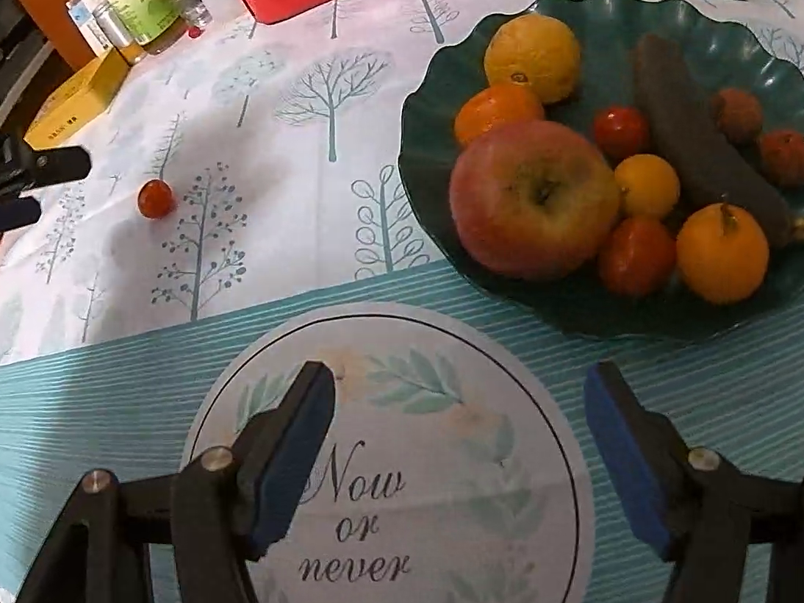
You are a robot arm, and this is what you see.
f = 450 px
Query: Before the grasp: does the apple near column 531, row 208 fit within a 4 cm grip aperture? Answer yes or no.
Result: no
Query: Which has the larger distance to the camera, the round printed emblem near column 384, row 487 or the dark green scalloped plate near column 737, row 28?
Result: the dark green scalloped plate
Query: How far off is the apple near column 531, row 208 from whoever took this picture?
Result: ~15.6 cm
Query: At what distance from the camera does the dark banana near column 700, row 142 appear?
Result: ~18.2 cm
